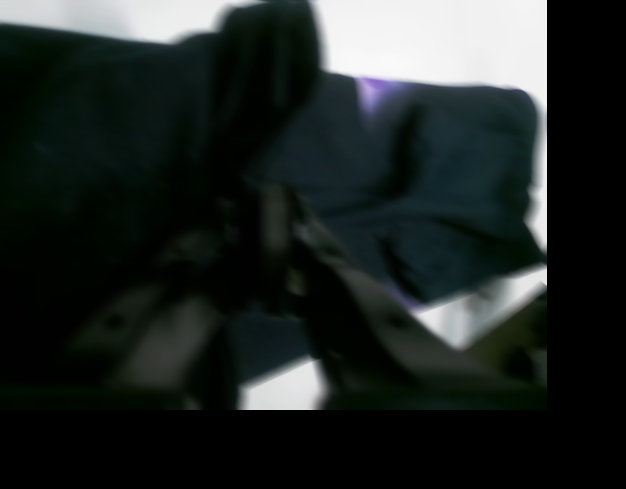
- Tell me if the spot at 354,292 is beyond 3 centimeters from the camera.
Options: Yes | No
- Yes
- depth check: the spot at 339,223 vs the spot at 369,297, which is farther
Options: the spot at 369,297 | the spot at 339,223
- the spot at 339,223
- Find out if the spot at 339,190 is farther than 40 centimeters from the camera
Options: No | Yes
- No
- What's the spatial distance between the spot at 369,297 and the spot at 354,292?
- 0.3 centimeters
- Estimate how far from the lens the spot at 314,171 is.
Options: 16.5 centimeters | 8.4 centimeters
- 16.5 centimeters
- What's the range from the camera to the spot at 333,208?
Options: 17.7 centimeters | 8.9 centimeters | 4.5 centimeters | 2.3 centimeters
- 17.7 centimeters
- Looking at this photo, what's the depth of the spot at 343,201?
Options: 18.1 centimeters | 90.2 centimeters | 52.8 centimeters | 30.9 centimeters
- 18.1 centimeters
